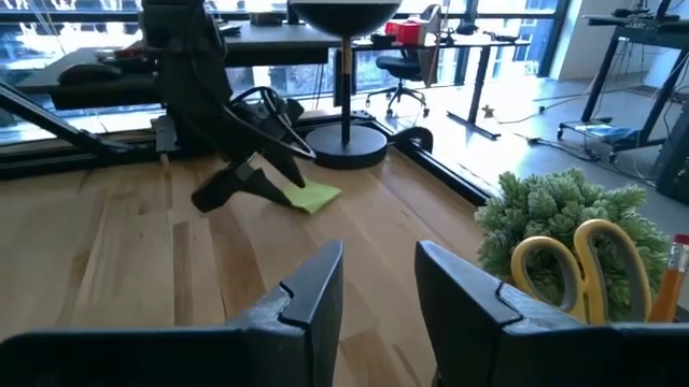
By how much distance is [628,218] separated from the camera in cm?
26.3

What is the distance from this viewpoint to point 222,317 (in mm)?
330

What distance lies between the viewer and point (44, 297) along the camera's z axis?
34.4 cm

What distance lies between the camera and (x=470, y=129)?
336.1 cm

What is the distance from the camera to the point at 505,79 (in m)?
4.727

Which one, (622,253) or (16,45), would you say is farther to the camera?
(16,45)

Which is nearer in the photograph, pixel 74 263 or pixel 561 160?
pixel 74 263

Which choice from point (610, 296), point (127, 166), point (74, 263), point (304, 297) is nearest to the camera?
point (304, 297)

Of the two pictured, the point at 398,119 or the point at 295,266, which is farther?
the point at 398,119

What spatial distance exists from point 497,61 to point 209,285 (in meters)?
5.025

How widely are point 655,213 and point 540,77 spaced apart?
3363mm

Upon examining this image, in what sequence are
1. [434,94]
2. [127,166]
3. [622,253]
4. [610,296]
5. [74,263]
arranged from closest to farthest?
[622,253] → [610,296] → [74,263] → [127,166] → [434,94]

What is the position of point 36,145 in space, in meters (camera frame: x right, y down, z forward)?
(-0.561, -0.087, 0.616)

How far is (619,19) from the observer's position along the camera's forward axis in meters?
2.484

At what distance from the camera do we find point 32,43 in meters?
2.780

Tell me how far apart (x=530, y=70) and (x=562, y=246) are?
212.57 inches

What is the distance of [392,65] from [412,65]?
0.201m

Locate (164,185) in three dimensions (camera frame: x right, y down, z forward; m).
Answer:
(-0.292, -0.014, 0.543)

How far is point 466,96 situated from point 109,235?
4128 millimetres

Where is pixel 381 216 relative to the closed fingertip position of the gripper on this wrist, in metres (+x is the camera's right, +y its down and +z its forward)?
(0.031, 0.012, 0.379)

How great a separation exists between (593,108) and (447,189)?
3435 millimetres

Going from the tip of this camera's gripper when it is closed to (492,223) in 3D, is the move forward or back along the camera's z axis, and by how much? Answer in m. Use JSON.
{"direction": "forward", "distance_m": 0.200}

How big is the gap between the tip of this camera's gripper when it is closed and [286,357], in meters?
0.068

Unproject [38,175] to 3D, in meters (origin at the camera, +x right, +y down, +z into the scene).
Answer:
(-0.502, -0.030, 0.554)

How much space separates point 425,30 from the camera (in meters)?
2.536

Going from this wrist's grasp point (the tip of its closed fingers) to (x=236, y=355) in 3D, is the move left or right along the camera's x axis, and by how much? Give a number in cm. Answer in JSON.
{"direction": "left", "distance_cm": 2.2}

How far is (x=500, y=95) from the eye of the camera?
4.217m
